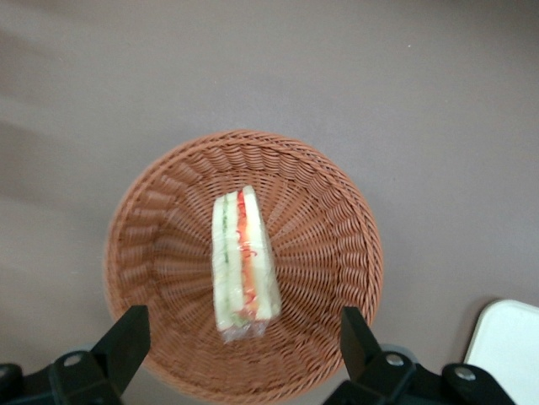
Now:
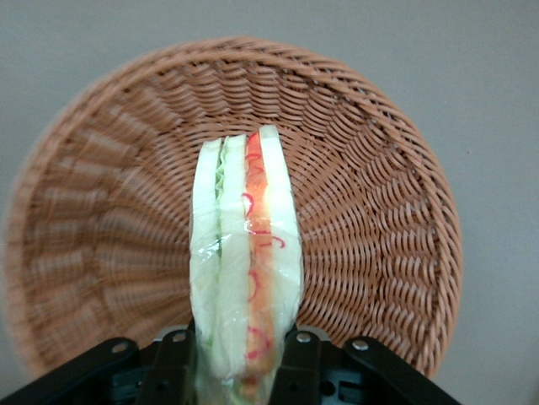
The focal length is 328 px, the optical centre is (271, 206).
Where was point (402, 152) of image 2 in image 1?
[339, 190]
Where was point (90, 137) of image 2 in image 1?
[149, 195]
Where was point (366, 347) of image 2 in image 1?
on the gripper
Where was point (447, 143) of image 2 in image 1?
[379, 174]
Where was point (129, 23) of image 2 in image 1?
[163, 115]
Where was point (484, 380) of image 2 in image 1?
[418, 332]
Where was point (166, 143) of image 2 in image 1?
[193, 192]
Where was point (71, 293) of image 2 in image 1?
[142, 291]
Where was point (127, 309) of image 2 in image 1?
[176, 299]
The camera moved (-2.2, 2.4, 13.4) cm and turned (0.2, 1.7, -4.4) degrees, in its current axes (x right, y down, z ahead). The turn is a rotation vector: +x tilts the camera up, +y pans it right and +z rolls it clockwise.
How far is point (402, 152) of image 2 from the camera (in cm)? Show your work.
In image 1: (339, 190)
Lens distortion: small
With the camera's turn undone = (339, 190) rotated by (-0.2, -1.7, 4.4) degrees = (330, 196)
Disparity in x = 330 - 402 = -72 px
Pixels from centre = 330 - 271 = 59 px
Depth = (focal length * move right - pixels from centre * move ahead) / disparity = (328 * (-2.2) - 59 * 13.4) / (-72) = (-721.6 - 790.6) / (-72) = -1512.2 / (-72) = 21.0 cm
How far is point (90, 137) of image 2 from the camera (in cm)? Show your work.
In image 1: (149, 195)
Lens distortion: small
With the camera's turn undone = (149, 195) rotated by (-0.2, -1.7, 4.4) degrees = (139, 186)
Disparity in x = 139 - 90 = 49 px
Pixels from centre = 139 - 271 = -132 px
Depth = (focal length * move right - pixels from centre * move ahead) / disparity = (328 * (-2.2) - (-132) * 13.4) / 49 = (-721.6 - (-1768.8)) / 49 = 1047.2 / 49 = 21.4 cm
